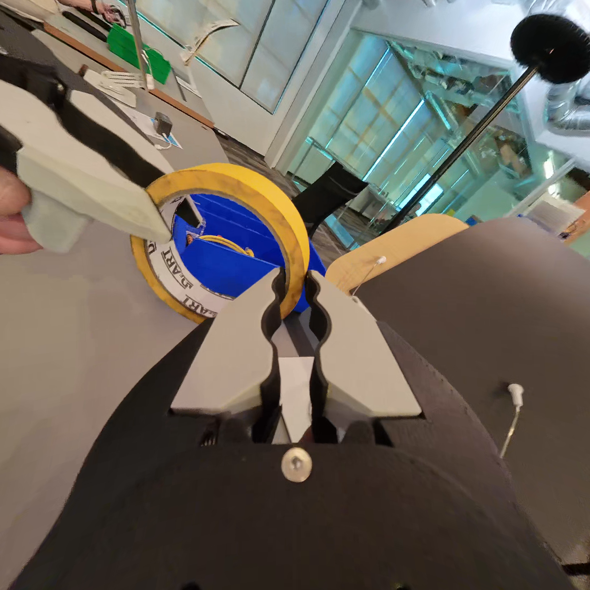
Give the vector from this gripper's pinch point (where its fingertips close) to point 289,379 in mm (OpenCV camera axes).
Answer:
(-8, 149, 242)

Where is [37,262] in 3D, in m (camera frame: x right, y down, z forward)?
(-0.314, -0.040, 0.303)

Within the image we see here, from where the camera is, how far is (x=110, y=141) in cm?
13.6

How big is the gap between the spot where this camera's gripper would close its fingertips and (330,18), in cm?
575.3

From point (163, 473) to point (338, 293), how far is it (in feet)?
0.276

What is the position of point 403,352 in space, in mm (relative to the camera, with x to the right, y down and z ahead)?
(35, 19, 81)

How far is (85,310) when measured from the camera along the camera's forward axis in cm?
29.3

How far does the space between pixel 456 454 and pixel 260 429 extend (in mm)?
297

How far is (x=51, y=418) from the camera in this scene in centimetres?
21.5

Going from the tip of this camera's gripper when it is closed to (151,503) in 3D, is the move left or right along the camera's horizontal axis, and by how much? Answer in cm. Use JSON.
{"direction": "left", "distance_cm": 2.6}

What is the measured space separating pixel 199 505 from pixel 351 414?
0.039 meters

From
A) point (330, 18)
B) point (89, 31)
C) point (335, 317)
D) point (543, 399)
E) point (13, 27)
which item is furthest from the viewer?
point (330, 18)

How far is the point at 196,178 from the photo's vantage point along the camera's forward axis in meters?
0.111

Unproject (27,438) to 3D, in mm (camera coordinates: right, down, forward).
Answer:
(-215, 116, 199)

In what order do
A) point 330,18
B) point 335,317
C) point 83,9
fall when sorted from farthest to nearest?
point 330,18 > point 83,9 > point 335,317

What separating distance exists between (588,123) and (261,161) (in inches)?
170.67

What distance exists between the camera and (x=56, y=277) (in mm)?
302

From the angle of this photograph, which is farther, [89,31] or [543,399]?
[89,31]

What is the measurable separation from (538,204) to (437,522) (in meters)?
1.665

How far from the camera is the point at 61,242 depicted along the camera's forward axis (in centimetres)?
12.2

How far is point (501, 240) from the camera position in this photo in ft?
1.180

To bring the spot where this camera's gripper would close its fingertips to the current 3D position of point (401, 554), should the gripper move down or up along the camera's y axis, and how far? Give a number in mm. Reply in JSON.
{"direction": "down", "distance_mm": 56}

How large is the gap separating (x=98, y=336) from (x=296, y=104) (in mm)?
5435

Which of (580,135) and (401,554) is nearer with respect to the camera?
(401,554)

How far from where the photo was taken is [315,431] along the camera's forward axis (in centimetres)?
33.2

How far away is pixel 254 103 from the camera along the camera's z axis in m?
4.303

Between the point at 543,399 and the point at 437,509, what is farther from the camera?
the point at 543,399
